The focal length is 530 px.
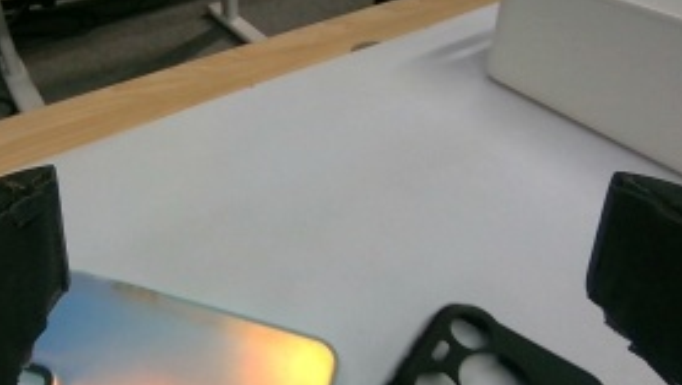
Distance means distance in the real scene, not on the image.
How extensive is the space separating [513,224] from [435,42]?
9.12 inches

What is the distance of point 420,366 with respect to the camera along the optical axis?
0.237 meters

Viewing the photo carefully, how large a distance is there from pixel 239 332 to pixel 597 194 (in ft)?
0.783

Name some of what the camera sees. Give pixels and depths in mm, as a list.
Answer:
- iridescent phone case (175, 381): 229 mm
- long white bin (653, 60): 348 mm

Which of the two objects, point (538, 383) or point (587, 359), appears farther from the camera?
point (587, 359)

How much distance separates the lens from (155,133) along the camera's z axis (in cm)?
35.8

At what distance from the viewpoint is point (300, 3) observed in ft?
6.884

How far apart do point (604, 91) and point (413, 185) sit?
152 millimetres

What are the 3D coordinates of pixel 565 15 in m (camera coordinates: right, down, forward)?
(0.150, -0.120, 0.374)

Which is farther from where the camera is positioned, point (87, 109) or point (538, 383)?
point (87, 109)

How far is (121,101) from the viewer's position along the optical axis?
41.9cm

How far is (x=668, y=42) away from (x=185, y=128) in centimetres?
30.8

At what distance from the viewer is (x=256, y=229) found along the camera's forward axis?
0.301 meters

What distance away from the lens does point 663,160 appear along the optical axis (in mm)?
373

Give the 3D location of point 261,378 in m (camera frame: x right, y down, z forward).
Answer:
(-0.035, 0.081, 0.234)

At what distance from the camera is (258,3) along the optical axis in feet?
6.789

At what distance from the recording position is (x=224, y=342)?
245 mm

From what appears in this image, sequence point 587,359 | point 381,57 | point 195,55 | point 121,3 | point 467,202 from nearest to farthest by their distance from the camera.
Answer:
point 587,359 → point 467,202 → point 381,57 → point 195,55 → point 121,3
